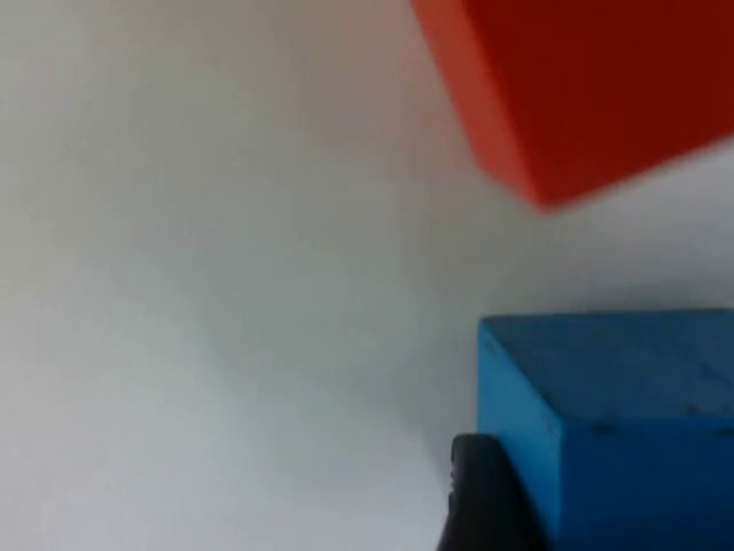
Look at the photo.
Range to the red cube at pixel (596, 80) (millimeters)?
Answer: About 72 mm.
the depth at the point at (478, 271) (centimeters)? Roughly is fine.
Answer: About 13 cm.
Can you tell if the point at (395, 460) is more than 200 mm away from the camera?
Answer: No.
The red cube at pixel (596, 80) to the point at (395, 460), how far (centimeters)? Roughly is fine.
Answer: About 9 cm.
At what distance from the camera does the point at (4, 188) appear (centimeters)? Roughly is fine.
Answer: About 12 cm.
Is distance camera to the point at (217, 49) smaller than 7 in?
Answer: Yes.
